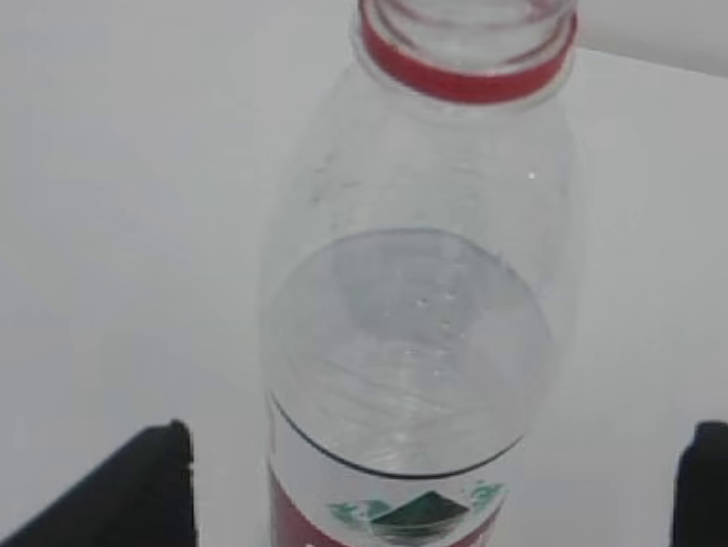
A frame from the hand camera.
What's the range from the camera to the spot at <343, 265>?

167 mm

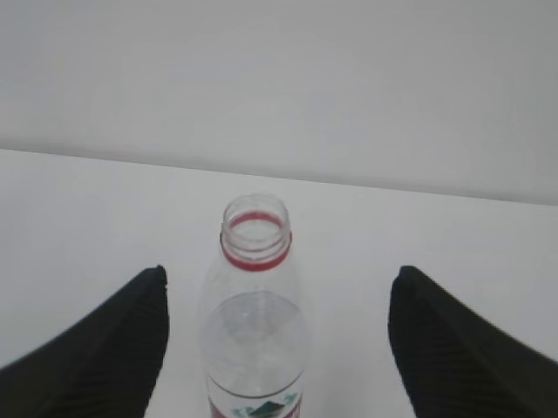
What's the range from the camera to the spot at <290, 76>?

466 mm

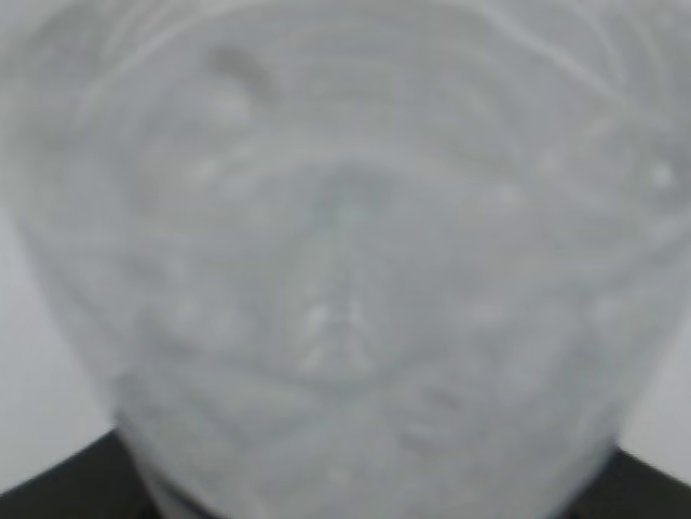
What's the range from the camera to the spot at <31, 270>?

256 mm

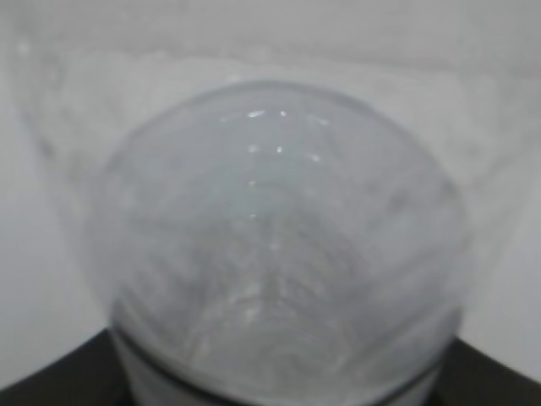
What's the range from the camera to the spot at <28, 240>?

243 mm

